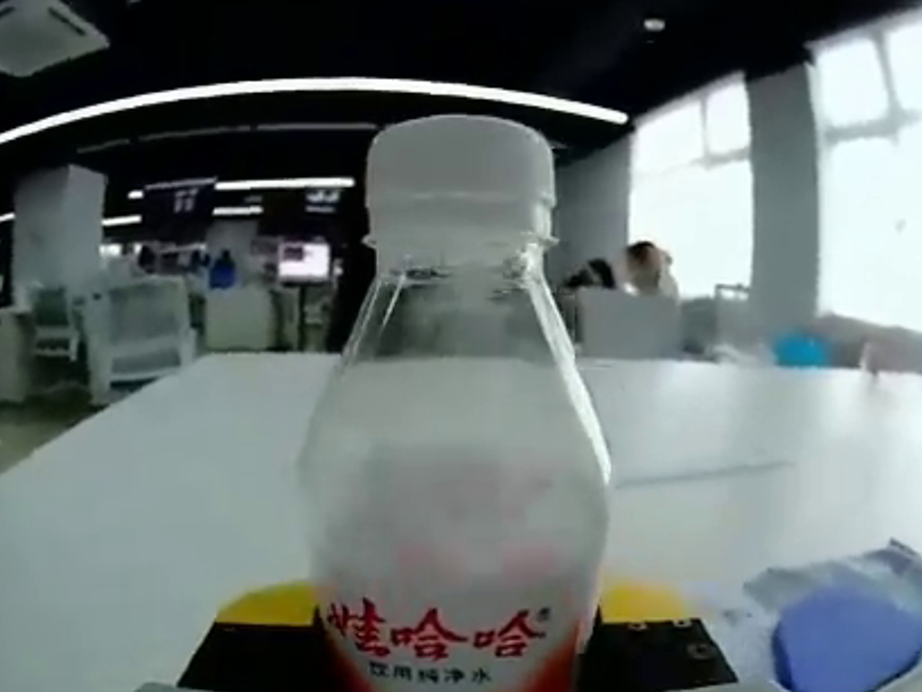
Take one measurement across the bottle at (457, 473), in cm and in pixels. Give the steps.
True span ≈ 4.8 cm
Endpoints: (305, 493), (607, 455)
Span in pixels = √((607 − 305)² + (493 − 455)²) = 304 px
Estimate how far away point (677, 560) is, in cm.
25.0
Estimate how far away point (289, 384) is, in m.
0.661
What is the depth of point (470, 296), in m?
0.071
